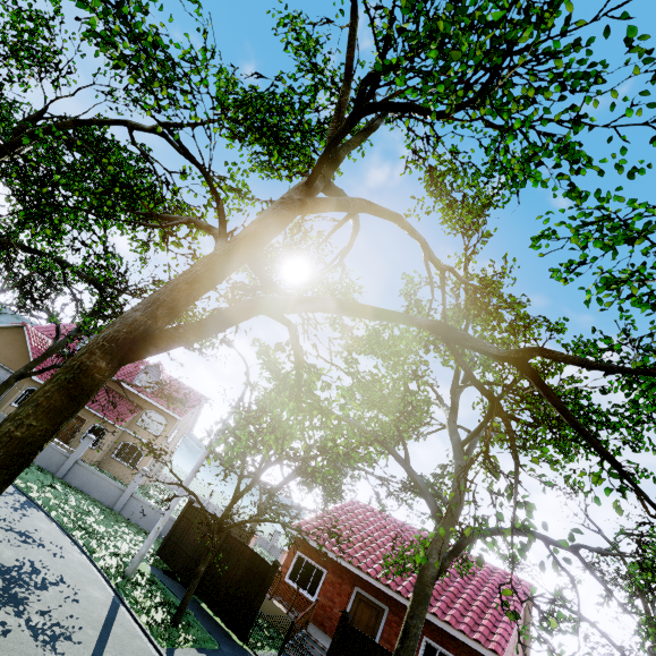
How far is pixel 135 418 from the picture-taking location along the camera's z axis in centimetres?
3093

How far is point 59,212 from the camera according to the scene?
34.5ft

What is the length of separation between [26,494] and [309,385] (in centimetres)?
1538

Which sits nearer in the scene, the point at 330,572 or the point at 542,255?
the point at 542,255

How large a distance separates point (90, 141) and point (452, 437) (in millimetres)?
16686

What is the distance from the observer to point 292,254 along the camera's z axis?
9224 millimetres

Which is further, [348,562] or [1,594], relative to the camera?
[348,562]

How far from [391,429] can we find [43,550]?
37.4 feet

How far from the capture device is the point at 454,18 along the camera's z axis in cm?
413

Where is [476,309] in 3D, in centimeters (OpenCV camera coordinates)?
(449, -59, 1121)

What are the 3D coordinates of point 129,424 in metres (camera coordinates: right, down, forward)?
(-17.03, 8.15, 30.66)

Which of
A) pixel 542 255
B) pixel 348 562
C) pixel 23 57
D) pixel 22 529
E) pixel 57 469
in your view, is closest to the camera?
pixel 542 255

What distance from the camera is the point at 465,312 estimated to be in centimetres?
1221

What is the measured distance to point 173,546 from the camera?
16.4 meters

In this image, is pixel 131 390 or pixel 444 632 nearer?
pixel 444 632

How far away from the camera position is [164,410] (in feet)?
102

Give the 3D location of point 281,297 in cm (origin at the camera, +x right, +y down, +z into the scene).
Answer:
(-62, -42, 475)

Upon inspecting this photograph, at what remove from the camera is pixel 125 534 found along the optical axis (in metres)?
17.1

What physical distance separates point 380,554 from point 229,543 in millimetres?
7795

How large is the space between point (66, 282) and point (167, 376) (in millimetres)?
25527

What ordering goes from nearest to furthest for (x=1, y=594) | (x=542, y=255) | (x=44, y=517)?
(x=542, y=255) < (x=1, y=594) < (x=44, y=517)

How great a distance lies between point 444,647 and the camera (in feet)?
48.6

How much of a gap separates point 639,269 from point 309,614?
17.2 m
